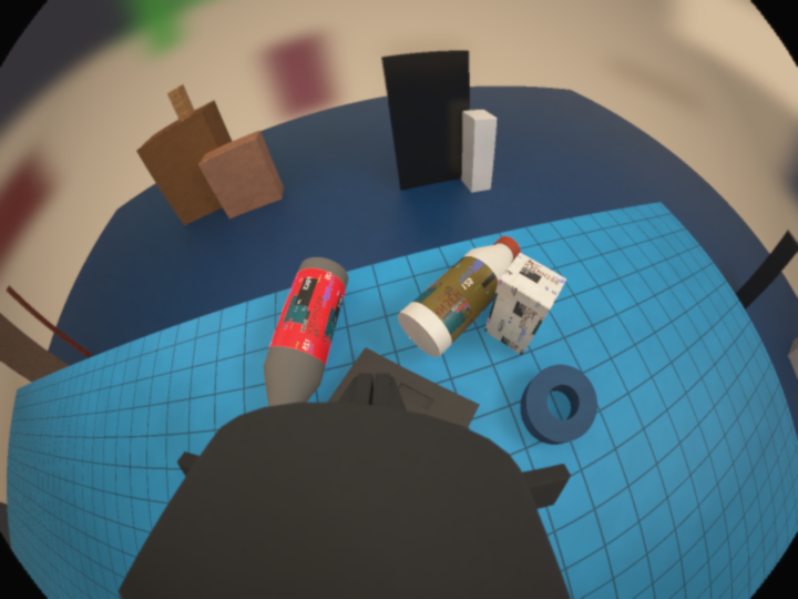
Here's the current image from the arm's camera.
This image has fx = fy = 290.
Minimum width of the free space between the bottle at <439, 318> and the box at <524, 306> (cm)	0.6
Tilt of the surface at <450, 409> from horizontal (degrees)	0
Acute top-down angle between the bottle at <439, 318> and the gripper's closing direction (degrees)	43
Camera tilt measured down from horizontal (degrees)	55
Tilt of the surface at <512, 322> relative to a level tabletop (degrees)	90
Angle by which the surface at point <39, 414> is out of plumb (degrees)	90
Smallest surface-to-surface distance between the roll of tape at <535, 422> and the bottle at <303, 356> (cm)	17.7
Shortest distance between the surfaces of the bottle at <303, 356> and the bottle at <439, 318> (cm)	6.0
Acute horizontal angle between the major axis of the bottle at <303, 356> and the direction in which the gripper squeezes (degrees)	82
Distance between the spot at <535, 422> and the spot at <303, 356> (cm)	20.0
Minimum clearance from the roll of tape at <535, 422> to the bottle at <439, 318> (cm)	7.6
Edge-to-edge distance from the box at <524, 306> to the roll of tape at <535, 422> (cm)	2.5
